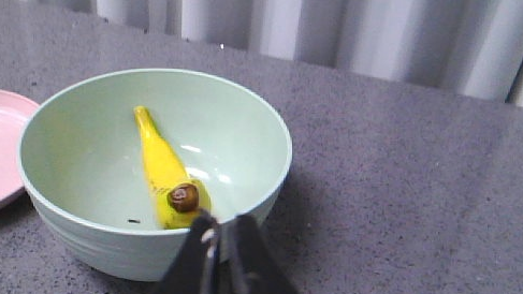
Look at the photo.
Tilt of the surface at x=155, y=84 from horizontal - 74 deg
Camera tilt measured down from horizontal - 37 deg
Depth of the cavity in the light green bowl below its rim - 0.086 m
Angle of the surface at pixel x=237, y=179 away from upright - 34 deg
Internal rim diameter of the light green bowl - 0.186 m
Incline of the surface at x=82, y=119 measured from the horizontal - 68 deg
